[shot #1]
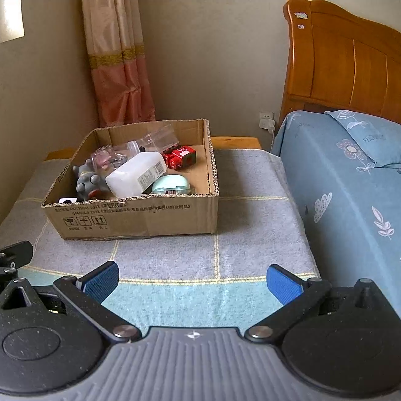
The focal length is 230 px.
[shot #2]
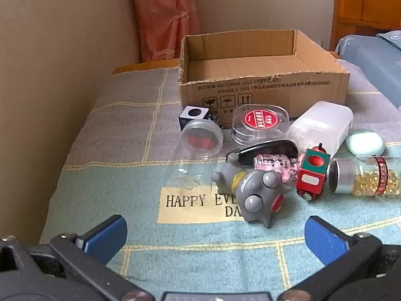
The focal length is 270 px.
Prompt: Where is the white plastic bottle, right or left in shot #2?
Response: Right.

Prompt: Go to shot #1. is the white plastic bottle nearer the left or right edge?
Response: Left.

